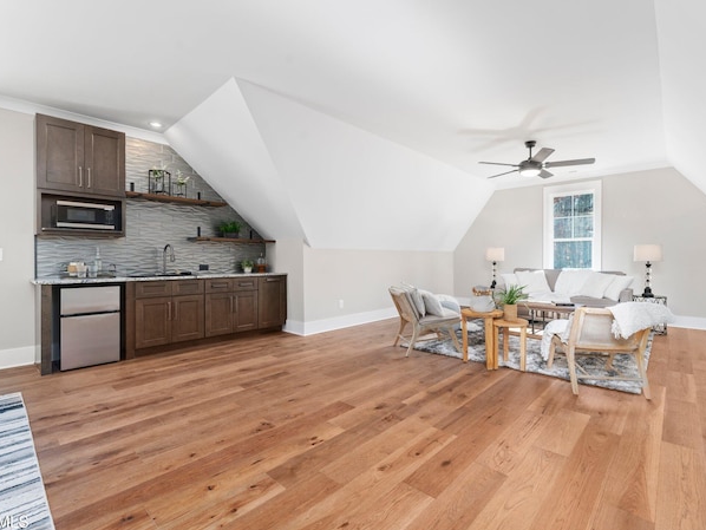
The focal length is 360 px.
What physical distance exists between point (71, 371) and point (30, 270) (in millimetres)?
1215

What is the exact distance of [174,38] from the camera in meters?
2.72

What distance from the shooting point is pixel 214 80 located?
11.1ft

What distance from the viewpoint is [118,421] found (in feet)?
8.40

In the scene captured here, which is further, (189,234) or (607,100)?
(189,234)

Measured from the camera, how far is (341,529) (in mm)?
1502

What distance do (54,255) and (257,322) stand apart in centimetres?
244

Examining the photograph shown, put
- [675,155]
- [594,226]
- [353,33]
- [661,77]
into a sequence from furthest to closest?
[594,226], [675,155], [661,77], [353,33]

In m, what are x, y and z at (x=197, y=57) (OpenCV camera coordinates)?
(-1.26, -1.70, 2.98)

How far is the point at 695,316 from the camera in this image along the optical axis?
18.1ft

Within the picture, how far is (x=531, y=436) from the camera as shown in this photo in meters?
2.25

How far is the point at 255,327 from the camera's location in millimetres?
5182

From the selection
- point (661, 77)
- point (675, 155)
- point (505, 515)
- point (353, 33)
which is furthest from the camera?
point (675, 155)

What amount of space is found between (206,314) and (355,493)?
3506 millimetres

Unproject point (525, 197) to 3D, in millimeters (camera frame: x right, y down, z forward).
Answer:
(3570, -1387, 7337)

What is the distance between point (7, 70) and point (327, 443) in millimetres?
4107

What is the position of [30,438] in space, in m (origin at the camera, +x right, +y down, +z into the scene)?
(-2.02, 1.09, 2.32)

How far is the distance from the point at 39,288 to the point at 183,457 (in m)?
2.75

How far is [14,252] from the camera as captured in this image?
3.88 metres

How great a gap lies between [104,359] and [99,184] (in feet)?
6.36

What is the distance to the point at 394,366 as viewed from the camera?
3.73 meters

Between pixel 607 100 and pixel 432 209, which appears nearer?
pixel 607 100

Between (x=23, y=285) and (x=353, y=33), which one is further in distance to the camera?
(x=23, y=285)
